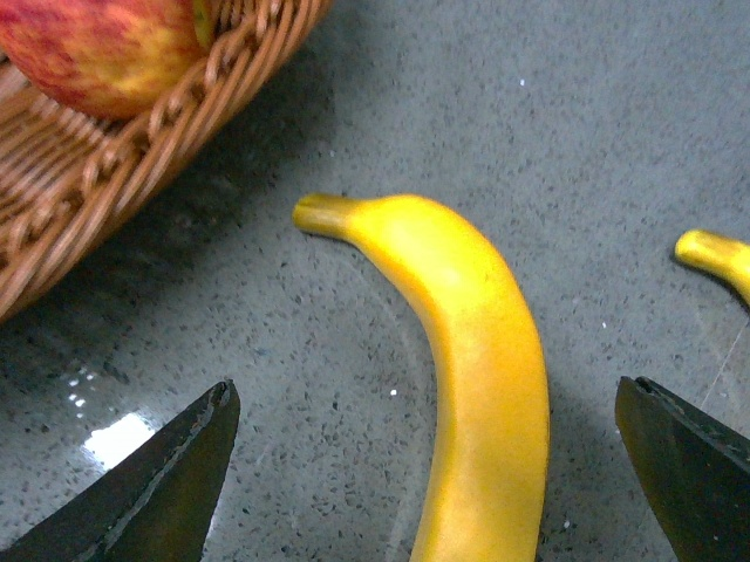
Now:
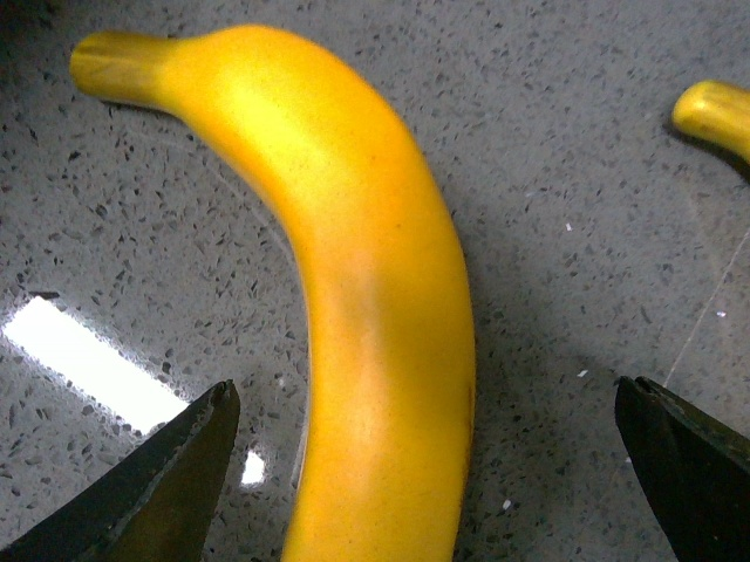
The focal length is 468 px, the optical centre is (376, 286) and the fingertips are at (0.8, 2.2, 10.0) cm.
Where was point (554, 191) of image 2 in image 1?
[593, 299]
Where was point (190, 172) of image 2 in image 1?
[353, 278]
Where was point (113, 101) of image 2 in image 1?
[314, 233]
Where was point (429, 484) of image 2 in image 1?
[525, 475]
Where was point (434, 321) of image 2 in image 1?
[525, 375]
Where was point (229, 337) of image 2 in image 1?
[375, 387]
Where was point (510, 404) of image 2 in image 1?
[567, 449]
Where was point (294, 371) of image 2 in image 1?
[418, 414]
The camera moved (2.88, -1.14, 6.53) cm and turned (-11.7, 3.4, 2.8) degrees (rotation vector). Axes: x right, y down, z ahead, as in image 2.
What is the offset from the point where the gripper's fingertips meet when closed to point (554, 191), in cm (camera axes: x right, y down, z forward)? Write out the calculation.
Match in image 1: (593, 299)
Lens distortion: small
Without the rotation = (593, 299) rotated by (11.7, -3.4, -2.8) degrees = (562, 194)
Shift in x = 562 - 554 = 8 px, too small to triangulate
Estimated depth ~ 14.6 cm
Right of the camera = (x - centre x) * depth / focal length = (554 - 376) * 14.6 / 468 = 5.6 cm
Down from the camera = (y - centre y) * depth / focal length = (191 - 286) * 14.6 / 468 = -3.0 cm
Offset = (right, down, depth) - fingertips = (5.6, -3.0, 14.6) - (0.8, 2.2, 10.0) = (4.8, -5.2, 4.6) cm
Is that point where the fingertips would close? no
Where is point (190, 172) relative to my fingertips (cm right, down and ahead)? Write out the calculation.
Match in image 1: (353, 278)
Lens distortion: small
Without the rotation = (353, 278) rotated by (11.7, -3.4, -2.8) degrees = (321, 182)
Shift in x = 321 - 190 = 131 px
Pixels from centre = 321 - 376 = -55 px
Depth = (focal length * move right - pixels from centre * move ahead) / shift = (468 * 2.88 - (-55) * 6.53) / 131 = (1347.84 - (-359.15)) / 131 = 1706.99 / 131 = 13.0 cm
Right of the camera = (x - centre x) * depth / focal length = (190 - 376) * 13.0 / 468 = -5.2 cm
Down from the camera = (y - centre y) * depth / focal length = (172 - 286) * 13.0 / 468 = -3.2 cm
Offset = (right, down, depth) - fingertips = (-5.2, -3.2, 13.0) - (0.8, 2.2, 10.0) = (-6.0, -5.4, 3.0) cm
Is that point where the fingertips would close? no
